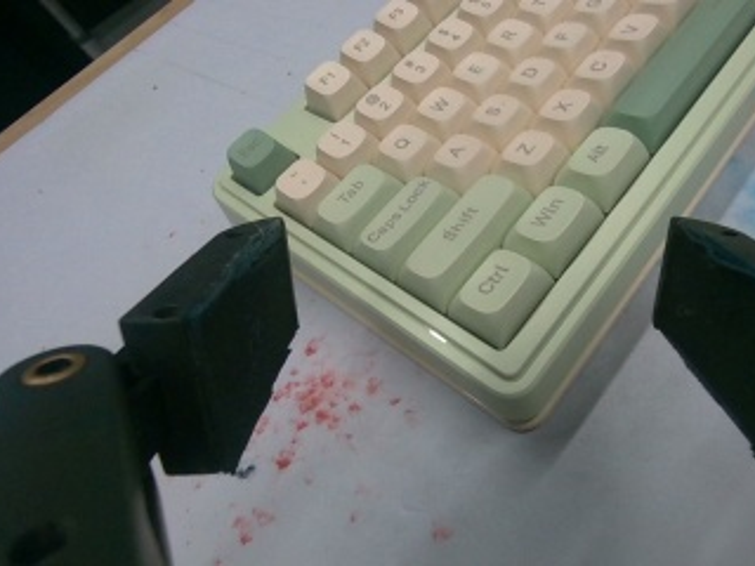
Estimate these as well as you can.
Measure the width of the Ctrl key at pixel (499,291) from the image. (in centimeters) 2.2 cm
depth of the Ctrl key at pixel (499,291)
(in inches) 4.8 in
